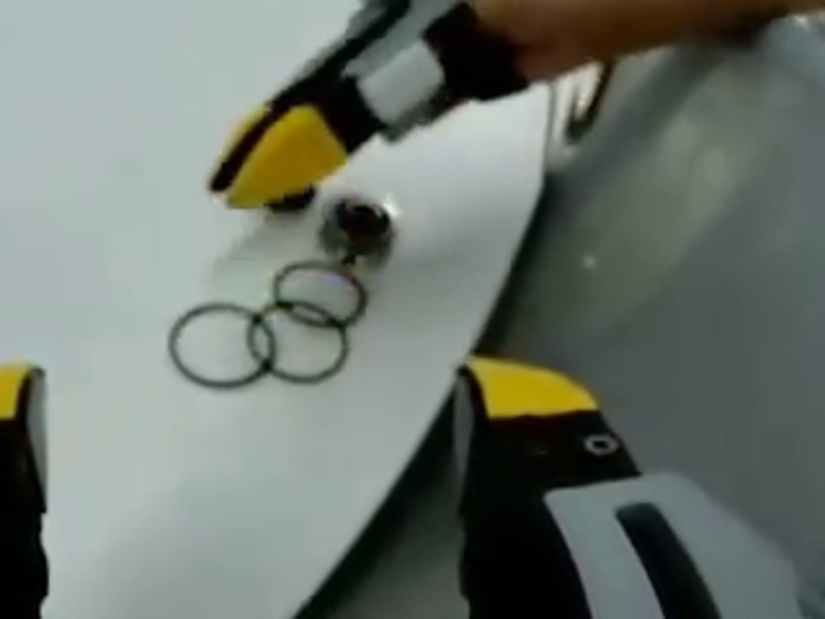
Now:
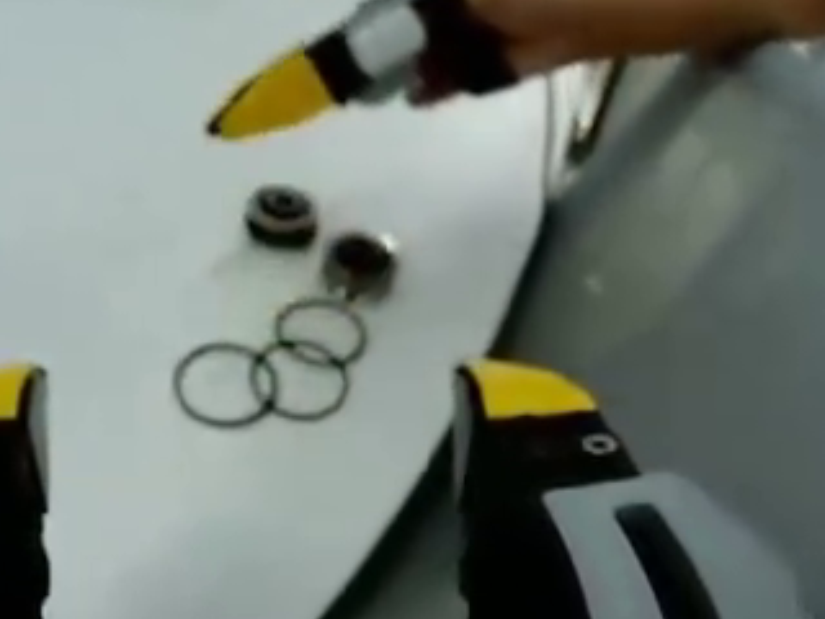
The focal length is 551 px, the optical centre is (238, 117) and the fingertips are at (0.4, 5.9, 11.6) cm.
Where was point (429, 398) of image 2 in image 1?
[427, 360]
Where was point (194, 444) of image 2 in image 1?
[189, 407]
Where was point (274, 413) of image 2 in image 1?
[272, 375]
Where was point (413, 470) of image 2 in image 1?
[413, 437]
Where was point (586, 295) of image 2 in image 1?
[584, 273]
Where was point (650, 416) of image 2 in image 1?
[647, 393]
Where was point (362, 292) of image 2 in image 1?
[361, 255]
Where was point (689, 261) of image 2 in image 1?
[688, 235]
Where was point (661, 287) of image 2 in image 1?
[660, 258]
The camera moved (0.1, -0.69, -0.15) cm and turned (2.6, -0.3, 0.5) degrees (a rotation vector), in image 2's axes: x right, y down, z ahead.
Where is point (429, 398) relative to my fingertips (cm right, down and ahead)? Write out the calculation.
In image 1: (427, 360)
Lens distortion: too large to triangulate
Estimated depth ≈ 21.6 cm
Right of the camera ≈ 8.6 cm
Down from the camera ≈ 12.7 cm
From the fingertips = (right, down, depth) - fingertips = (8.6, 12.7, 21.6) - (0.4, 5.9, 11.6) = (8.2, 6.8, 10.0) cm
Between the fingers? no
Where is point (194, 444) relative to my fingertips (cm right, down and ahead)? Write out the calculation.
In image 1: (189, 407)
Lens distortion: too large to triangulate
Estimated depth ≈ 19.1 cm
Right of the camera ≈ -1.8 cm
Down from the camera ≈ 13.0 cm
From the fingertips = (right, down, depth) - fingertips = (-1.8, 13.0, 19.1) - (0.4, 5.9, 11.6) = (-2.2, 7.1, 7.5) cm
Between the fingers? no
